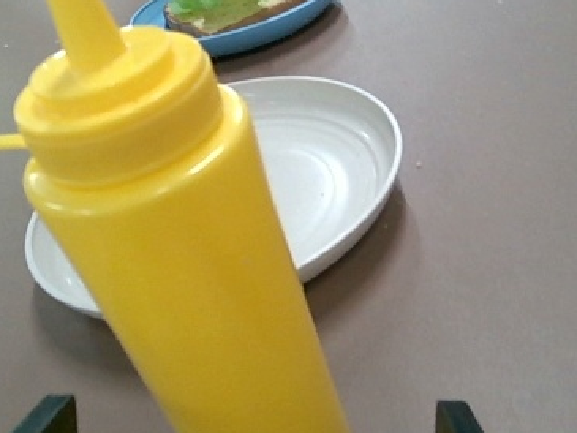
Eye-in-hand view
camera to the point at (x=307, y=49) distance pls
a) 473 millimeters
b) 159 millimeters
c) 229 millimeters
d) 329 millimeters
a
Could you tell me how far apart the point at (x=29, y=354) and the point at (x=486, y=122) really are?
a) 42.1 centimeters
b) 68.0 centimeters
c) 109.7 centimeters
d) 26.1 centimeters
d
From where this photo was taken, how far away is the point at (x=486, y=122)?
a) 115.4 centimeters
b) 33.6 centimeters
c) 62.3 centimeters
b
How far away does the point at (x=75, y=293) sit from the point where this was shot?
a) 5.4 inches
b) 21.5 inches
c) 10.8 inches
c
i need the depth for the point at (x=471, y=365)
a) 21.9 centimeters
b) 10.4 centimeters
a
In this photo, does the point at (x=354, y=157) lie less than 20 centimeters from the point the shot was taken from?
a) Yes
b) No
b
